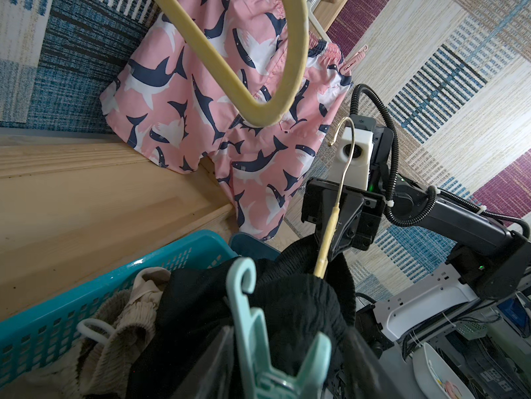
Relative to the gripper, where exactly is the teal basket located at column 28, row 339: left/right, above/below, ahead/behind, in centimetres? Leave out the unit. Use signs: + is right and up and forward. (-22, -9, 5)
